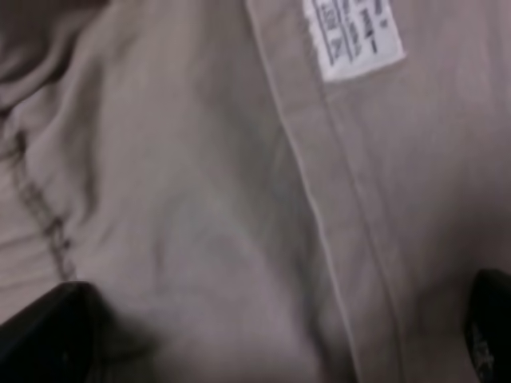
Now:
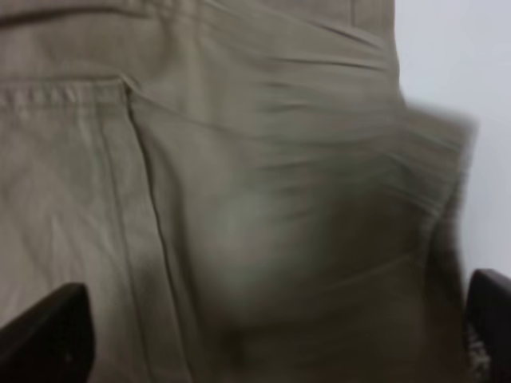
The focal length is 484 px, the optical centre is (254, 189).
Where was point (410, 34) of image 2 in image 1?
out of view
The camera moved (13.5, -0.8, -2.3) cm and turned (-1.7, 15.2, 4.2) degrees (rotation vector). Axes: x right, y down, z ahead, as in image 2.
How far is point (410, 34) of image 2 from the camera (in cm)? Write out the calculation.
Match in image 1: out of view, so can't triangulate
Depth by eye ~ 25.0 cm
